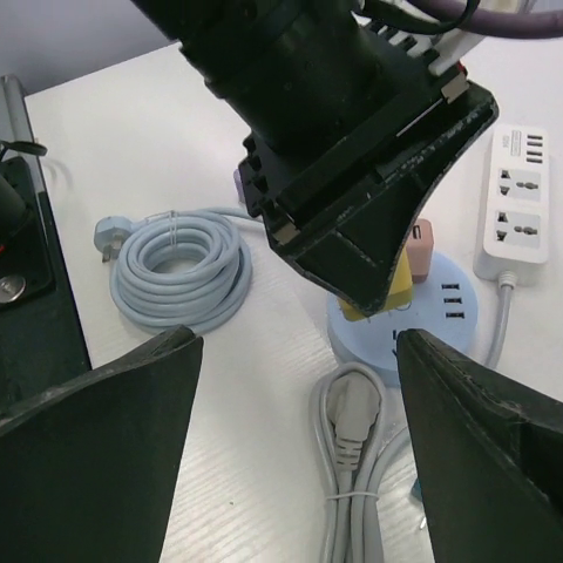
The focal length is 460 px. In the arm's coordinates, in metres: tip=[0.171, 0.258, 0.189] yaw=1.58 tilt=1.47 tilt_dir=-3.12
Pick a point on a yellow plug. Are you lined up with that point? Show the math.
Yellow plug: pixel (401, 285)
Spot straight below the gripper: (328, 454)
Error right in the picture ≈ 0.046 m
Error up in the picture ≈ 0.065 m
Picture right, in the arm's axes = (cos(yaw), sin(yaw)) = (cos(1.58), sin(1.58)) = (-0.009, 1.000)
Picture up, in the arm's axes = (-sin(yaw), cos(yaw)) = (-1.000, -0.009)
Move = error right × picture right + error up × picture up = 0.046 × (-0.009, 1.000) + 0.065 × (-1.000, -0.009) = (-0.065, 0.045) m
New position = tip + move = (0.171, 0.258) + (-0.065, 0.045) = (0.106, 0.303) m
Distance to move = √((-0.065)² + 0.045²) = 0.079 m
Lined up (within 0.02 m)? 0.079 ≥ 0.02, so no
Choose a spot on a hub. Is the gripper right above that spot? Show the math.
Hub: pixel (449, 311)
Spot straight below the gripper: (328, 454)
Error right in the picture ≈ 0.087 m
Error up in the picture ≈ 0.093 m
Picture right, in the arm's axes = (cos(yaw), sin(yaw)) = (cos(1.58), sin(1.58)) = (-0.009, 1.000)
Picture up, in the arm's axes = (-sin(yaw), cos(yaw)) = (-1.000, -0.009)
Move = error right × picture right + error up × picture up = 0.087 × (-0.009, 1.000) + 0.093 × (-1.000, -0.009) = (-0.094, 0.086) m
New position = tip + move = (0.171, 0.258) + (-0.094, 0.086) = (0.077, 0.344) m
Distance to move = √((-0.094)² + 0.086²) = 0.127 m
Lined up (within 0.02 m)? 0.127 ≥ 0.02, so no
